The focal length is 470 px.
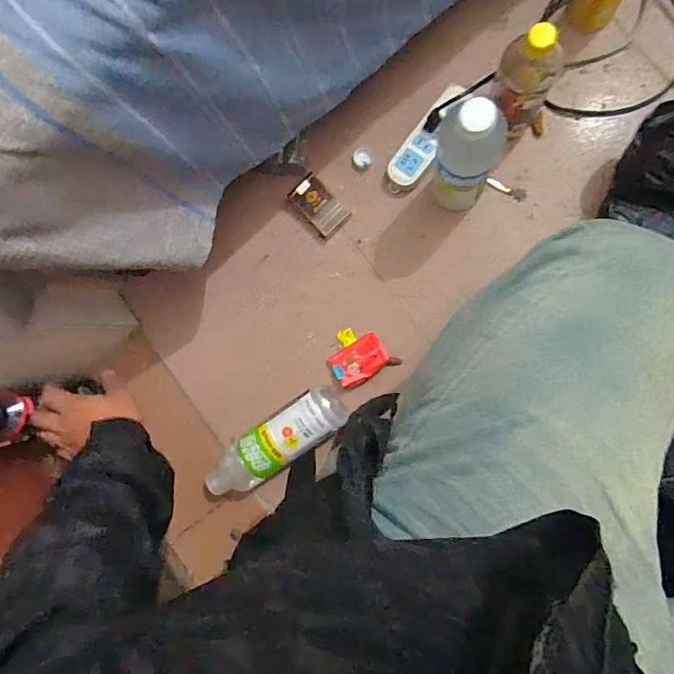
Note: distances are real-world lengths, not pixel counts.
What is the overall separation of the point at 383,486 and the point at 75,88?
0.411 m

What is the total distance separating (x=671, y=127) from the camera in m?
0.575

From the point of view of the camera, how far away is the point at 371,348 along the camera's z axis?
2.358 ft

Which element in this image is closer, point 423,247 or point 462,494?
point 462,494

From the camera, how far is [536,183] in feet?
2.289

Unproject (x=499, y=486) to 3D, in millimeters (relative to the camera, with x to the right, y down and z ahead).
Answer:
(124, 114, 361)

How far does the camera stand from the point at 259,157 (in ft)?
2.009

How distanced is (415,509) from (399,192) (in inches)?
19.89

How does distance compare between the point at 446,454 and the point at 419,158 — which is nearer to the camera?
the point at 446,454

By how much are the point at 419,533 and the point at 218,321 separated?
52.7 centimetres

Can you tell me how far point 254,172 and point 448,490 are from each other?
1.862 ft

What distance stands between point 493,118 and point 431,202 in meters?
0.242

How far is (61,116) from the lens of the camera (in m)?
0.381

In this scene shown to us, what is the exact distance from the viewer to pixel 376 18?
56.2 cm

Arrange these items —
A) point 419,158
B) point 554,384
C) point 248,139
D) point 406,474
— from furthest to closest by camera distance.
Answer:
1. point 419,158
2. point 248,139
3. point 406,474
4. point 554,384

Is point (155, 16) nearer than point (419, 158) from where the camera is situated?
Yes

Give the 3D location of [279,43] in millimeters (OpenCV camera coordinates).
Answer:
(-59, -300, 483)

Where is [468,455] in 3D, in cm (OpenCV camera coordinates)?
(10.5, 9.5, 37.8)

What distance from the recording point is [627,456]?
36.2 cm

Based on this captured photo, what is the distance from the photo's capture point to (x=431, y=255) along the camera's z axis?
2.385ft

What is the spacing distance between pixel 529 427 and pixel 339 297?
444 millimetres

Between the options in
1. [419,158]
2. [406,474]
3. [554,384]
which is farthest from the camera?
[419,158]

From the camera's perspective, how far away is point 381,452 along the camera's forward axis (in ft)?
1.402
